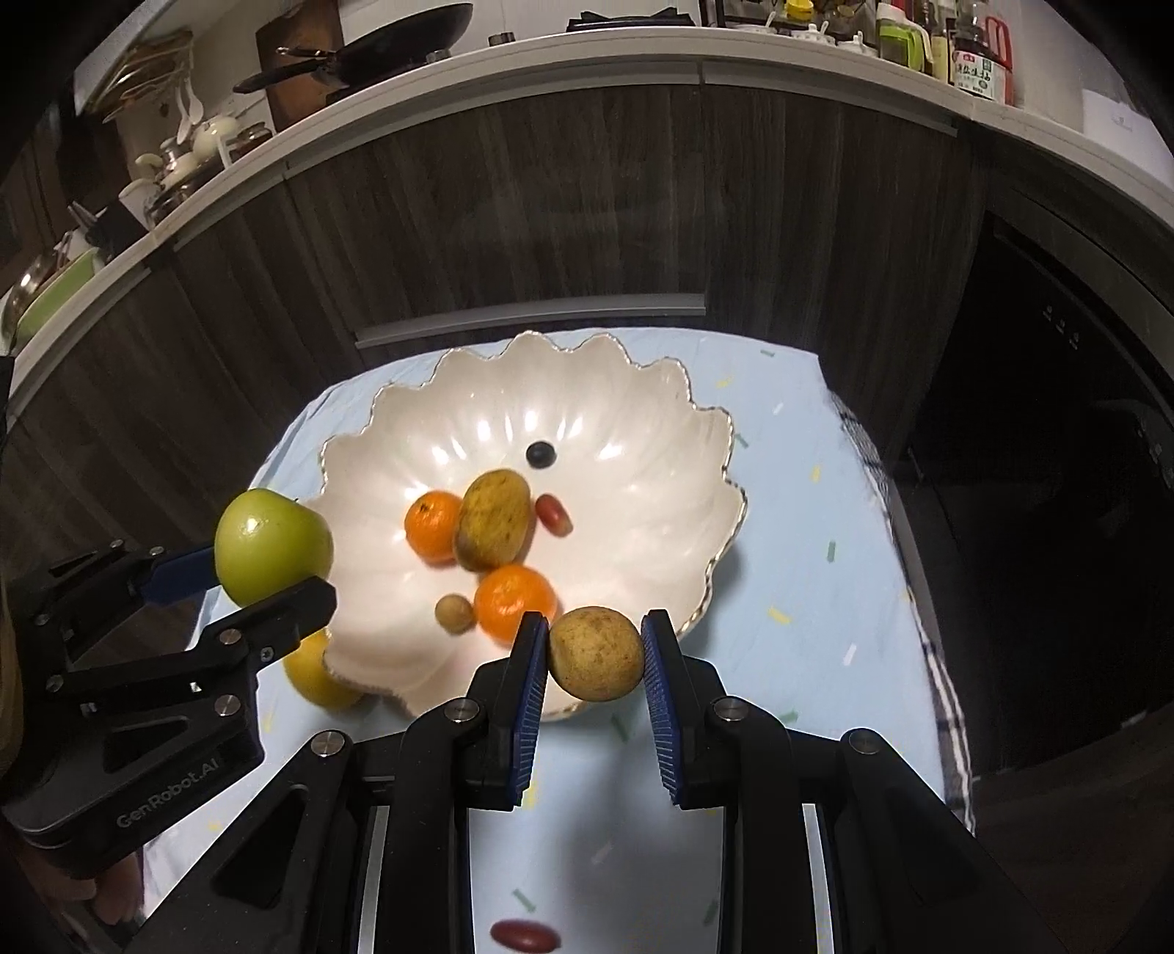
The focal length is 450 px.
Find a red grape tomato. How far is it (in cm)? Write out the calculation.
Pixel: (555, 514)
Edges: (540, 495), (564, 536)
Size in the image = sqrt((564 - 540)^2 + (536 - 495)^2) = 48 px
Actual size ≈ 3.1 cm
Depth = focal length * actual size / size in the image = 450 * 3.1 / 48 = 29.1 cm
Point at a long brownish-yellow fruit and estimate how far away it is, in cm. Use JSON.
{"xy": [494, 530], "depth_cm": 25.6}
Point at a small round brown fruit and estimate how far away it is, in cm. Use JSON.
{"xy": [454, 610], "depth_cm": 25.0}
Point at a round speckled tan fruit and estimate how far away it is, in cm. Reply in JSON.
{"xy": [594, 655], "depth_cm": 10.3}
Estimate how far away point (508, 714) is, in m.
0.075
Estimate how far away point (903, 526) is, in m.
0.708
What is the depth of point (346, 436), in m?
0.300
